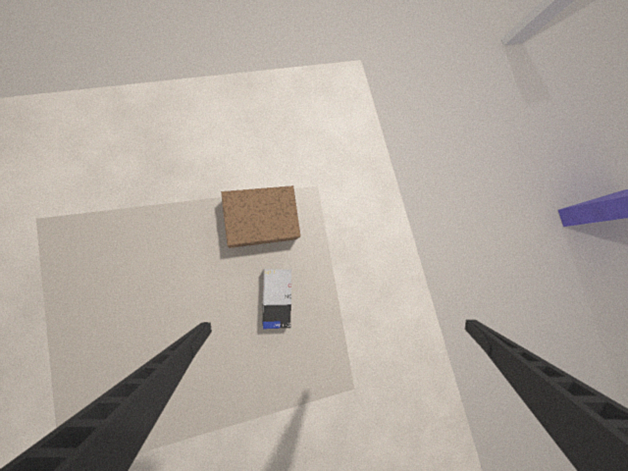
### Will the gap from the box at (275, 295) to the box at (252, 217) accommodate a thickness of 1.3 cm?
yep

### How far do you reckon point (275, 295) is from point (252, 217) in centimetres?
7.4 cm

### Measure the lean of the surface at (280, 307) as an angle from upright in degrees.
90°

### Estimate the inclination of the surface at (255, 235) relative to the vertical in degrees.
90°

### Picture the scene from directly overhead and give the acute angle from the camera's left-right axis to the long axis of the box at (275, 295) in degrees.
90°

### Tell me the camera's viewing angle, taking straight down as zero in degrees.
14°

